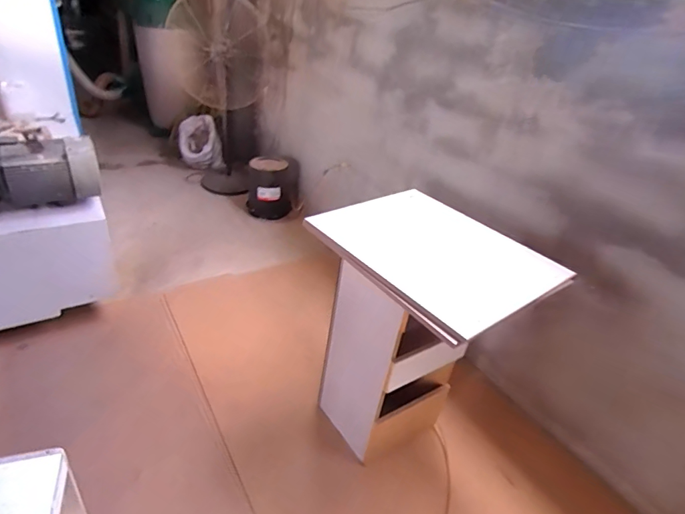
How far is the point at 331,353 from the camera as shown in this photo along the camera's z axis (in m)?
1.636

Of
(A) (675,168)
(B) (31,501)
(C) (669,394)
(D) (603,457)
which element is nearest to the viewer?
(B) (31,501)

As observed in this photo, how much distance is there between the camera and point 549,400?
6.166 ft

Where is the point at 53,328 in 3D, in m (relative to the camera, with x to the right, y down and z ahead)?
(-1.388, 0.342, 1.972)

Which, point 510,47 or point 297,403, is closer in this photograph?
point 510,47

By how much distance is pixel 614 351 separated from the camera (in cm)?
165.5

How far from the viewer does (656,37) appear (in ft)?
4.347

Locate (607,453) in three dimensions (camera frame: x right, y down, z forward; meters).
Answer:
(0.992, 0.742, 1.715)

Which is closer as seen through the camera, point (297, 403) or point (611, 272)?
point (611, 272)

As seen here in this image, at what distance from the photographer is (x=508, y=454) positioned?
5.846ft

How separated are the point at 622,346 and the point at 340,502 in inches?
45.33

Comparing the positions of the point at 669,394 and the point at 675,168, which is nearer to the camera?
the point at 675,168

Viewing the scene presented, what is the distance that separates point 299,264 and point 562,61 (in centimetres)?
147.5

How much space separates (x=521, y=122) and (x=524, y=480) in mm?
1356

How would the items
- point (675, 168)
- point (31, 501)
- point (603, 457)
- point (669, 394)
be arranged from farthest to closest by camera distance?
point (603, 457) > point (669, 394) > point (675, 168) > point (31, 501)

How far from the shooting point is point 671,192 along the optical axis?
137.7 cm

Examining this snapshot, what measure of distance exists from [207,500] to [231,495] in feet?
0.268

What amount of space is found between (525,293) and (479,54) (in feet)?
3.587

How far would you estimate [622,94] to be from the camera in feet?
4.714

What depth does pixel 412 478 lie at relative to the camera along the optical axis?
65.14 inches

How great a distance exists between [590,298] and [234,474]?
4.842 ft

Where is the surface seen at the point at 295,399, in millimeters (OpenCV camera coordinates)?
(-209, 614, 1858)

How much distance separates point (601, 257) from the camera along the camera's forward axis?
1606 millimetres
